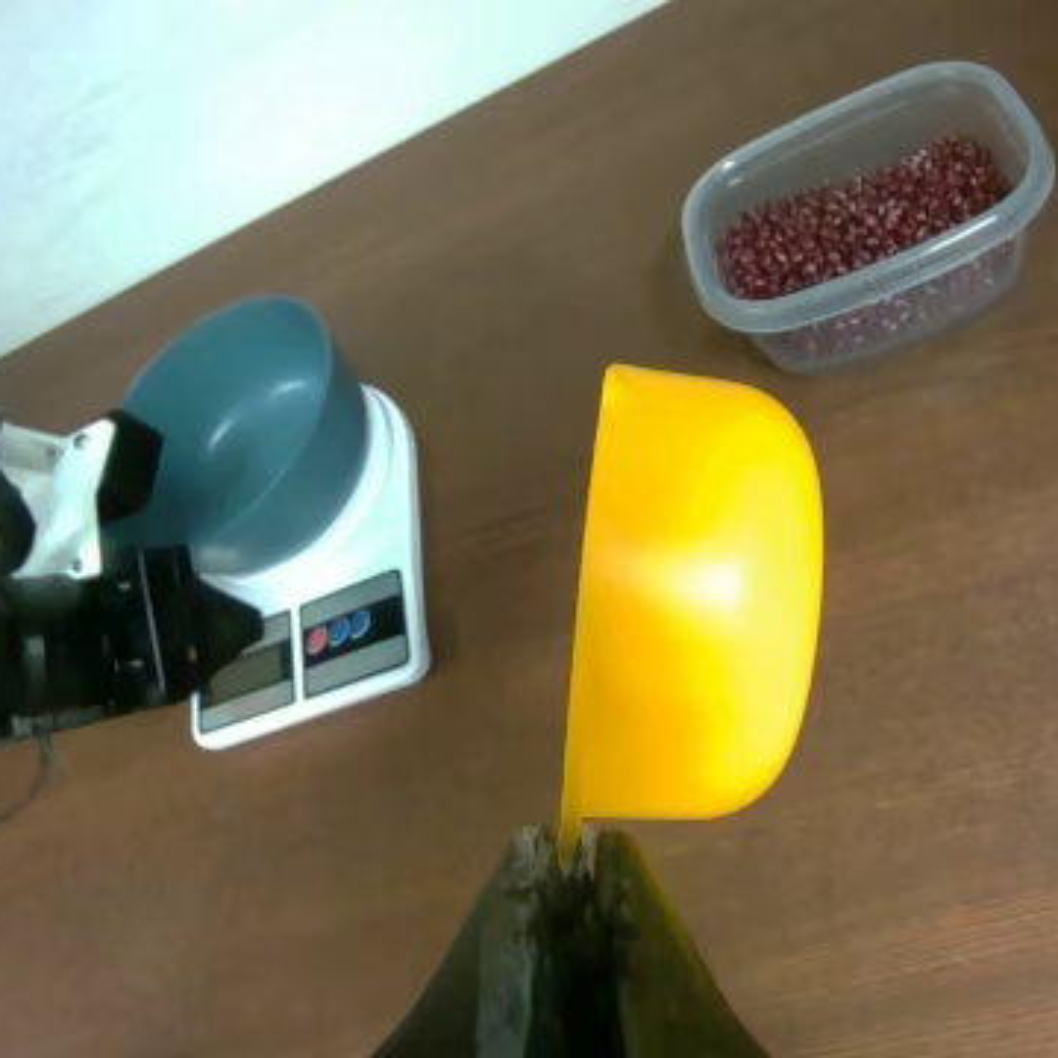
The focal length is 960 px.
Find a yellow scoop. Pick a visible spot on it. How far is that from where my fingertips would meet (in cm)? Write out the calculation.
Where the fingertips would meet: pixel (583, 877), depth ≈ 9.5 cm
Yellow scoop: pixel (700, 553), depth ≈ 9.6 cm
Forward = object depth - fingertip depth = 9.6 - 9.5 = 0.1 cm
Right of the fingertips ≈ 1.2 cm
Down from the fingertips ≈ -3.2 cm
Straight-line distance = sqrt(forward^2 + right^2 + down^2) = sqrt(0.1^2 + 1.2^2 + (-3.2)^2) = 3.4 cm
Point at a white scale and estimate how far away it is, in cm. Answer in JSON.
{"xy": [342, 650], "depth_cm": 51.5}
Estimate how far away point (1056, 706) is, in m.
0.369
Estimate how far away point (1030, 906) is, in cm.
34.1
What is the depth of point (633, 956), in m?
0.066
